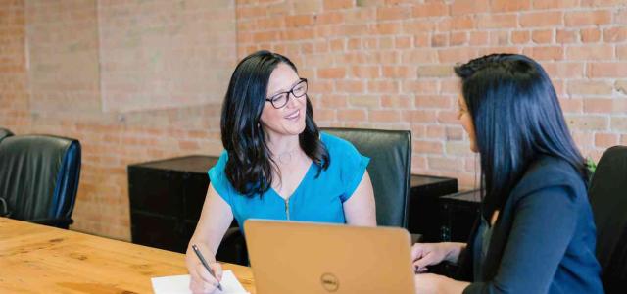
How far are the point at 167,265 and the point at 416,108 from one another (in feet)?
5.95

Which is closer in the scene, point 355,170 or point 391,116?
point 355,170

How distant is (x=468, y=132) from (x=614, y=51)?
173 cm

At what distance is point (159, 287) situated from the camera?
197cm

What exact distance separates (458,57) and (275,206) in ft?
4.90

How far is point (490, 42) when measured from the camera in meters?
3.40

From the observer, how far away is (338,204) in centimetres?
239

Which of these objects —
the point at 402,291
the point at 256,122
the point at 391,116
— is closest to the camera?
the point at 402,291

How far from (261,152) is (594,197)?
37.2 inches

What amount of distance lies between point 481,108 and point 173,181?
9.33ft

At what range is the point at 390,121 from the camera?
381cm

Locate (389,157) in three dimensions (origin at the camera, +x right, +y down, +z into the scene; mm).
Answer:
(240, 33, 2520)

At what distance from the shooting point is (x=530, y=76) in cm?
150

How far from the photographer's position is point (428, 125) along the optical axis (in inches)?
144

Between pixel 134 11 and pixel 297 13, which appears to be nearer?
pixel 297 13

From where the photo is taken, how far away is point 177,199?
13.6 ft

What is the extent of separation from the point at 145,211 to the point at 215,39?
1.04 metres

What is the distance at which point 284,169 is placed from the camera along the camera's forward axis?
2.40 metres

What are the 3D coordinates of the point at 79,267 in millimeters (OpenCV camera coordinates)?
(-651, 334, 2219)

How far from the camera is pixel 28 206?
10.7 ft

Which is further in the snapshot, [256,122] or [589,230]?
[256,122]

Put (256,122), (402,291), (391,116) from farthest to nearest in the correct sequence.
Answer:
1. (391,116)
2. (256,122)
3. (402,291)

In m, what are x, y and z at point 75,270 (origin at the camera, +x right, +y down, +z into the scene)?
(-0.65, 0.34, 2.18)
